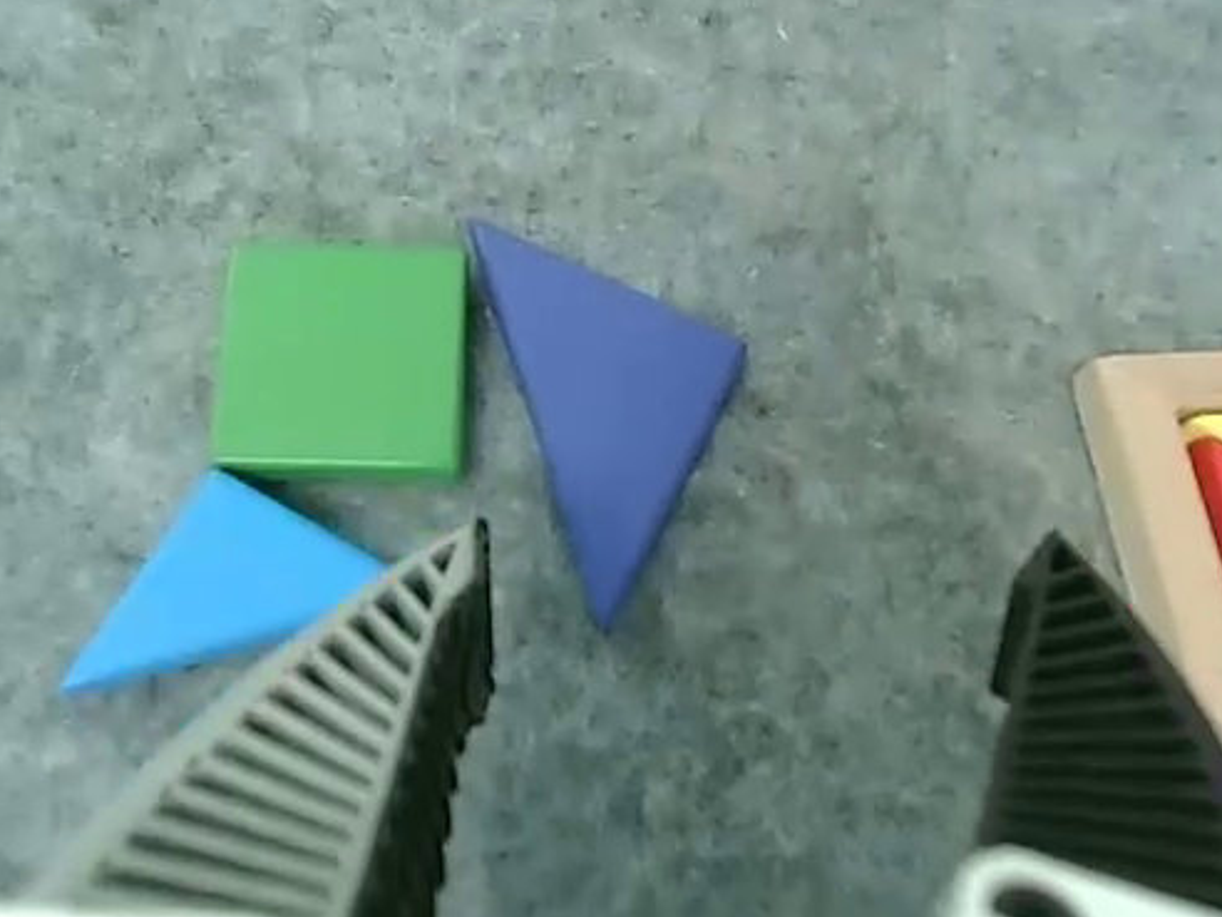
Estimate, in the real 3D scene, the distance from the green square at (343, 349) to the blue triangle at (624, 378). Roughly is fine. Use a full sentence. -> The distance separating the green square at (343, 349) and the blue triangle at (624, 378) is roughly 4 cm.
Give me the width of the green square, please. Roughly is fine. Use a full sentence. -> Measured across, the green square comes to 3 cm.
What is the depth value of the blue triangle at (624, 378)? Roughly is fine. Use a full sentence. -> The estimated depth of the blue triangle at (624, 378) from the camera is 17 cm.
